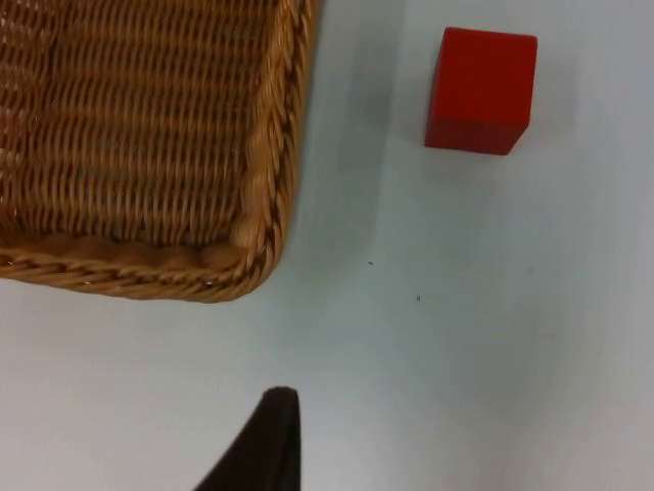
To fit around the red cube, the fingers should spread 5 cm.
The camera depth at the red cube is 33 cm.
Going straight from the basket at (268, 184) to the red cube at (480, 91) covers 12 cm.
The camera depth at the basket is 31 cm.
